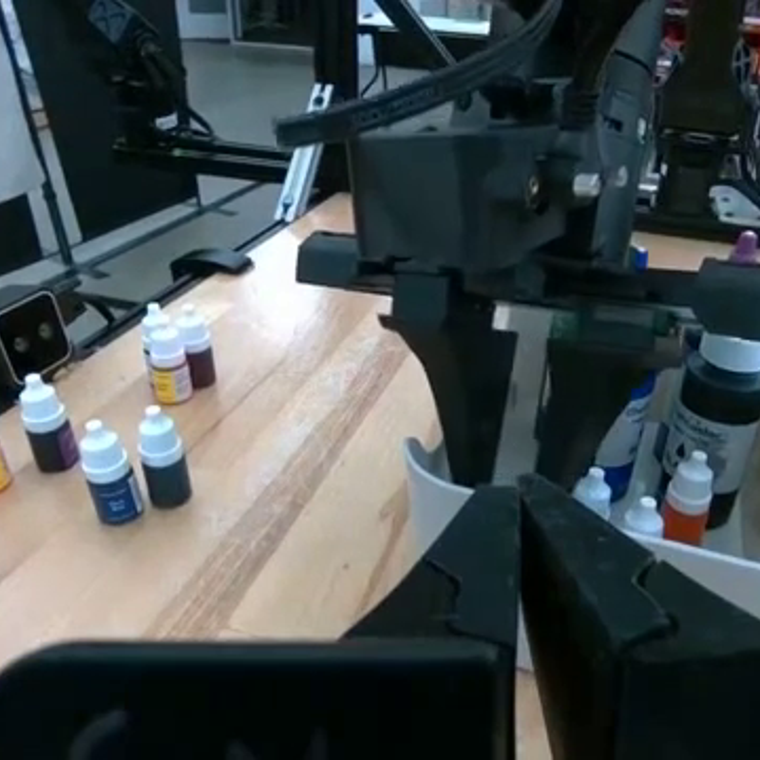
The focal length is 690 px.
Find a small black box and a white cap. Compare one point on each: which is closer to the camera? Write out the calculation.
Small black box: pixel (11, 336), depth ~ 36.7 cm
White cap: pixel (161, 444), depth ~ 29.5 cm
Comparison: 29.5 < 36.7
Answer: white cap
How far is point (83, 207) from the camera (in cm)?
262.5
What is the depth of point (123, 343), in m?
0.437
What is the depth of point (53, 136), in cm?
242.8
